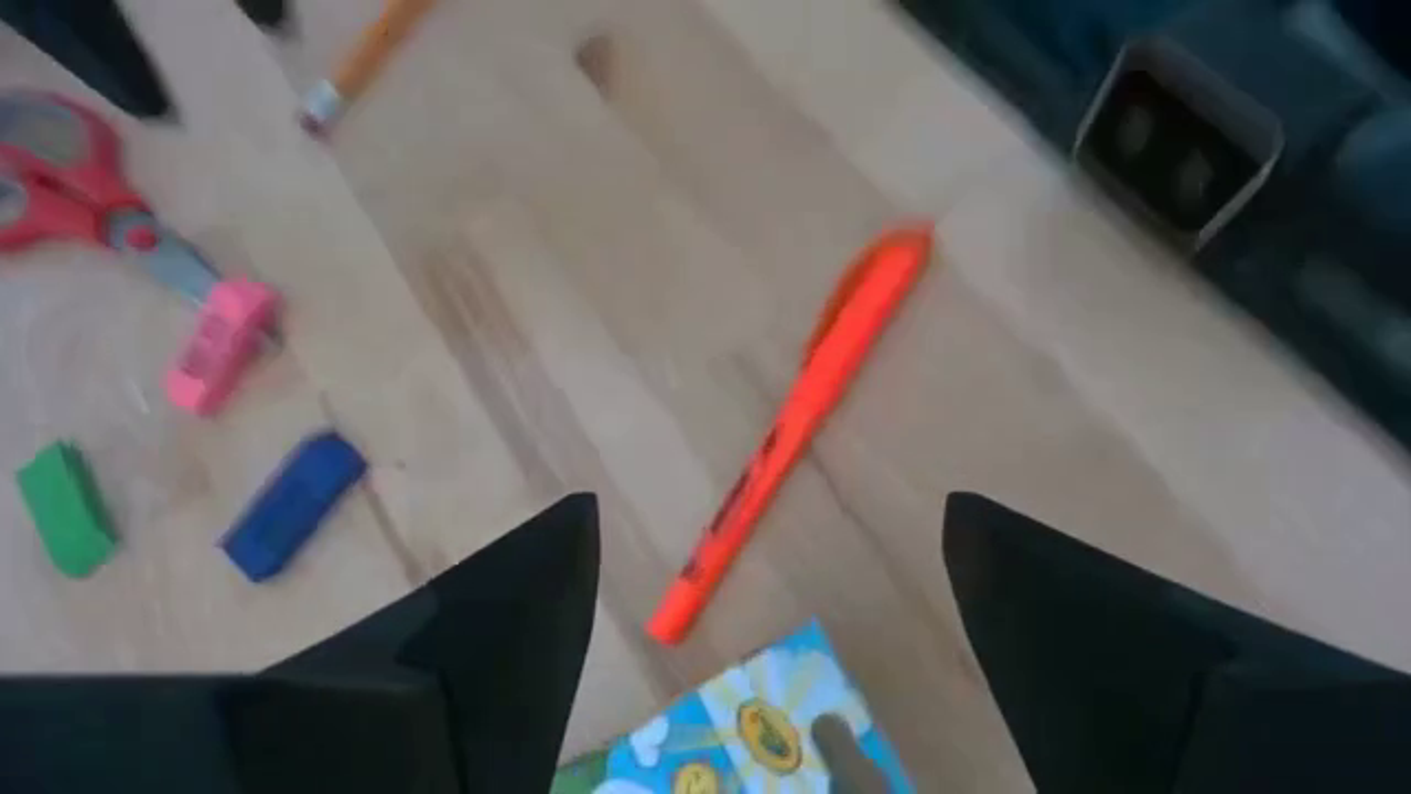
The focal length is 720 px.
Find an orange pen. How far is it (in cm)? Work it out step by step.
Location: (794, 431)
Edge pixels: (652, 635), (914, 224)
Span in the image = sqrt((914 - 652)^2 + (635 - 224)^2) = 487 px
Real span ≈ 13.6 cm
Distance from the camera = focal length * real span / span in the image = 720 * 13.6 / 487 = 20.1 cm
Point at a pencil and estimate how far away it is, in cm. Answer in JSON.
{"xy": [378, 43], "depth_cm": 28.0}
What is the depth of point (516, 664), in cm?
7.4
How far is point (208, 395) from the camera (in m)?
0.245
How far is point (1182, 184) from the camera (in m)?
0.171
